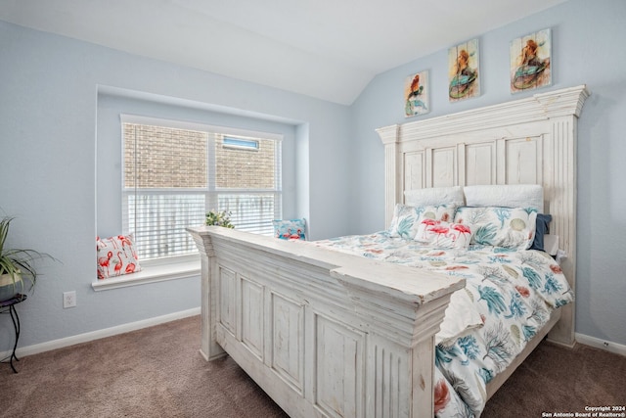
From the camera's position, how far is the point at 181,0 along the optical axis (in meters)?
2.35

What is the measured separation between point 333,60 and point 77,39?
2.33 meters

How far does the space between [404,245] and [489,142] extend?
4.27 ft

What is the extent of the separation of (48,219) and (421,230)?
2.90m

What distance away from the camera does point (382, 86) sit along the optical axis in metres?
3.82

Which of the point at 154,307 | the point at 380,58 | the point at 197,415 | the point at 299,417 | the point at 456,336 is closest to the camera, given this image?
the point at 456,336

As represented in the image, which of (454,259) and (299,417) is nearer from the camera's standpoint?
(299,417)

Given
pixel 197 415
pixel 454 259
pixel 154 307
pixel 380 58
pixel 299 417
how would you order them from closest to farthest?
pixel 299 417, pixel 197 415, pixel 454 259, pixel 154 307, pixel 380 58

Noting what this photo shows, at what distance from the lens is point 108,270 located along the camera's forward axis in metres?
2.64

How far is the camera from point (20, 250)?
2.20m

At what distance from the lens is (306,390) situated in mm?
1265

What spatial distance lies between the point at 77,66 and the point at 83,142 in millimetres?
582

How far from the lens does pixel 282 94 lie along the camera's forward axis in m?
3.57

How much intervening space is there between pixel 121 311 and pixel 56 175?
1.20 meters

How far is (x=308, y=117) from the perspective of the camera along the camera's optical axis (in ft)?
12.6

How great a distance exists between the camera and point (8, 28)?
2148 millimetres

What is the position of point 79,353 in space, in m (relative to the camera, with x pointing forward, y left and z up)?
(2.26, 1.70, -1.06)

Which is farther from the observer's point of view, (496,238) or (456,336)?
(496,238)

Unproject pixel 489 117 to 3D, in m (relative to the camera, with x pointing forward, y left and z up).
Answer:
(2.81, -1.60, 0.82)

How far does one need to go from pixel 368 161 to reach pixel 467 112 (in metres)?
1.34

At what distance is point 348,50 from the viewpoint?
129 inches

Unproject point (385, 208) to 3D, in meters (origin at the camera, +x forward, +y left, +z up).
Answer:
(3.66, -0.86, 0.01)

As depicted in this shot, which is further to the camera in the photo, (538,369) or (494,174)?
(494,174)
